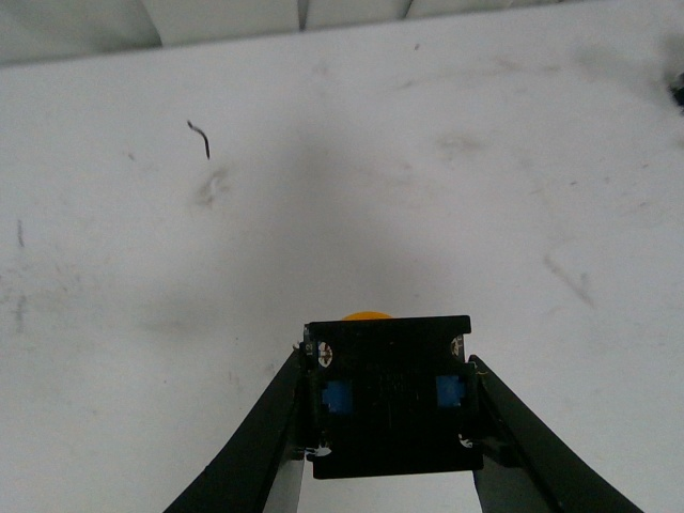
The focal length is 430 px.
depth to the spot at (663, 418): 24.5 cm
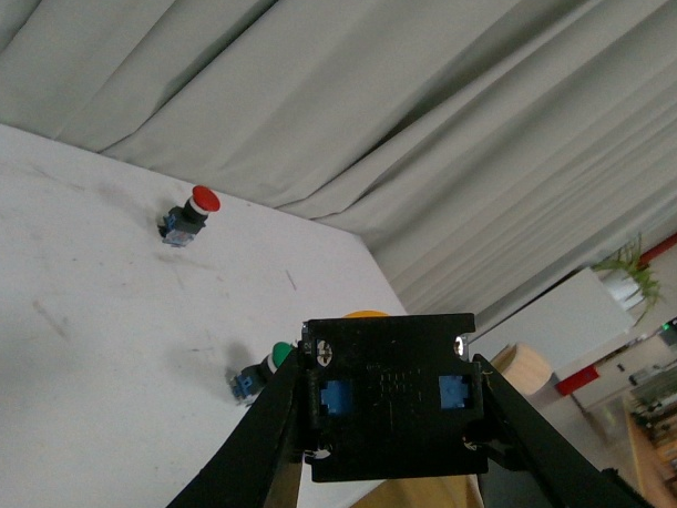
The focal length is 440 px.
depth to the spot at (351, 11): 49.7 cm
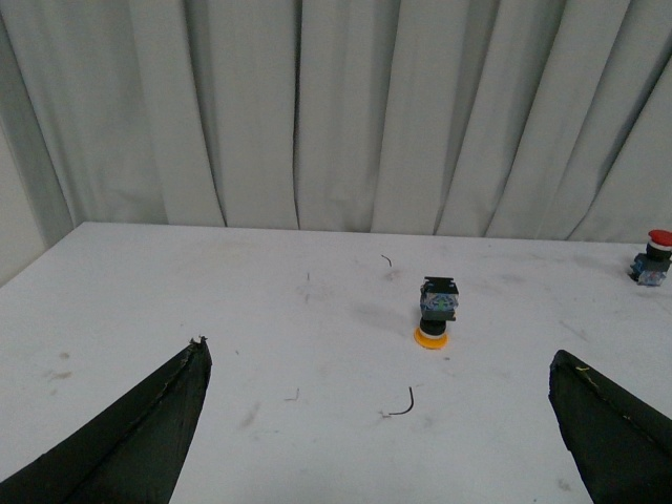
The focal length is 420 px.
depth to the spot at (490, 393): 42.3 cm
